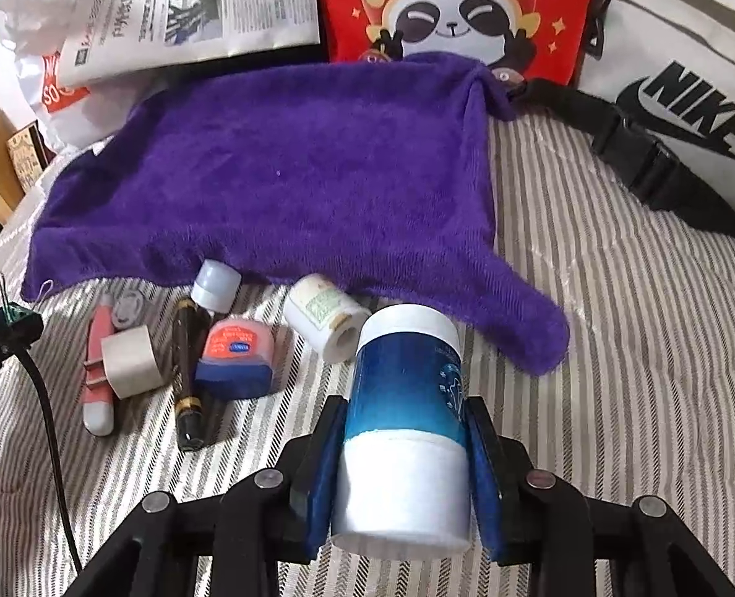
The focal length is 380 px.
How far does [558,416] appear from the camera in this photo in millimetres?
147

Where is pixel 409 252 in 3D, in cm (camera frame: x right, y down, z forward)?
(1.7, -2.0, 15.9)

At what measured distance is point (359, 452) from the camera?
8.9 centimetres

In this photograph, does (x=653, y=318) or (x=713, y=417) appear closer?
(x=713, y=417)

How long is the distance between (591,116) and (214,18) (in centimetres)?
34.9

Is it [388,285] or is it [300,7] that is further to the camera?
[300,7]

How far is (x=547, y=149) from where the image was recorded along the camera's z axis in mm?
252

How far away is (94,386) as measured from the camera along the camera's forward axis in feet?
0.52

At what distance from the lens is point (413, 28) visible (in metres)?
0.26

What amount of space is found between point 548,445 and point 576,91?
0.937ft

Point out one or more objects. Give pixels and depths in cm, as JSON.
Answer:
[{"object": "striped bed cover", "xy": [674, 354], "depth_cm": 15.2}, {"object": "blue-and-white cylindrical plastic bottle", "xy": [405, 428], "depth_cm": 8.9}, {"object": "small orange-lidded jar", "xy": [236, 360], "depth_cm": 16.1}, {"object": "pink tube", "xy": [98, 366], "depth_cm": 16.6}, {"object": "purple towel", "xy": [297, 187], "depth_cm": 24.3}, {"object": "dark pen-like stick", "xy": [187, 378], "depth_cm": 16.1}]

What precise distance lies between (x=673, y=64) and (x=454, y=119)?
7.24 inches

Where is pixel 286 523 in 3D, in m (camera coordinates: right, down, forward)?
(-0.018, 0.045, 0.067)

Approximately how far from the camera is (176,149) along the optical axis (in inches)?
11.85

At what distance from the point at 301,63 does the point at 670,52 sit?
1.057ft

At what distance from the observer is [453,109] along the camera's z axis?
264 millimetres

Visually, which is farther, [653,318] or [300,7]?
[300,7]

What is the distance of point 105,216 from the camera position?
0.26 meters
